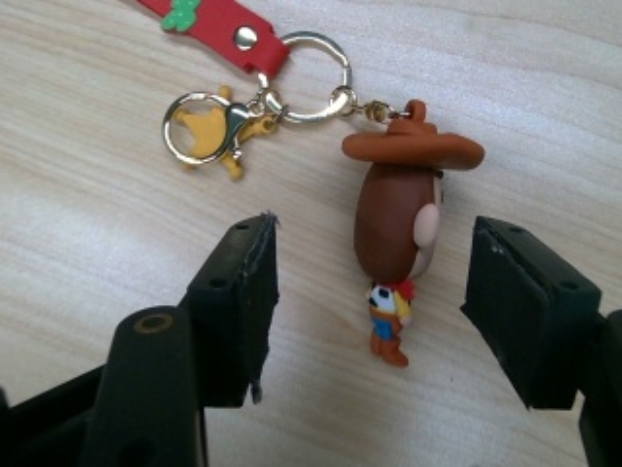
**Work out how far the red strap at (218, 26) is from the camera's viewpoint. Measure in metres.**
0.135 m

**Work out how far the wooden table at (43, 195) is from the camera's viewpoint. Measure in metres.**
0.148 m

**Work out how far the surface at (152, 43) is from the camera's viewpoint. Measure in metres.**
0.144 m

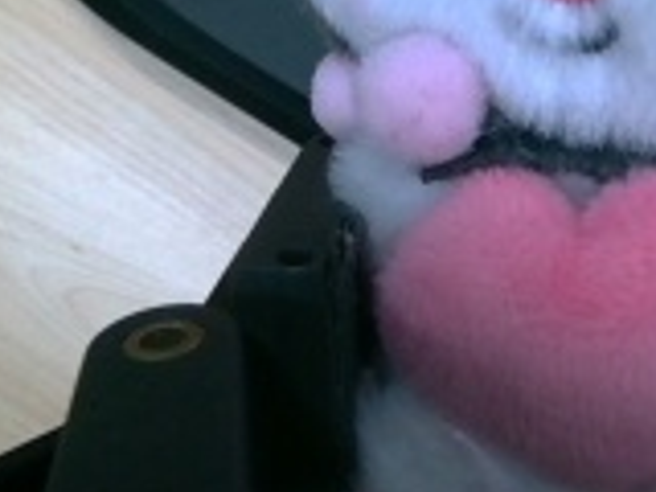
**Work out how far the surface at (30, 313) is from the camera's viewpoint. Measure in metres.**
0.343 m

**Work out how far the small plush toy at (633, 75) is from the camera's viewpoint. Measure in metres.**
0.071 m

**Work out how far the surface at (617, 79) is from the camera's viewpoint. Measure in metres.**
0.072 m

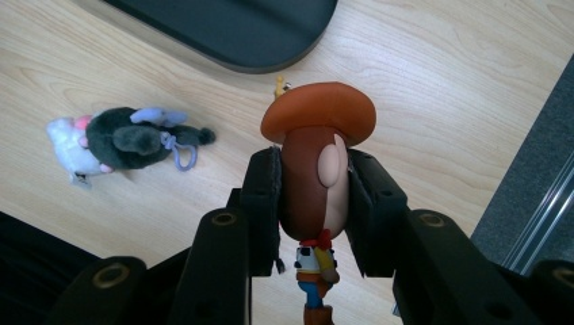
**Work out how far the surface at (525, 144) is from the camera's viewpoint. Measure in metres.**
0.958 m

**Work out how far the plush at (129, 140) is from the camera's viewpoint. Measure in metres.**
0.206 m

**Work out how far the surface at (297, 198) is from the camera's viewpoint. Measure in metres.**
0.088 m

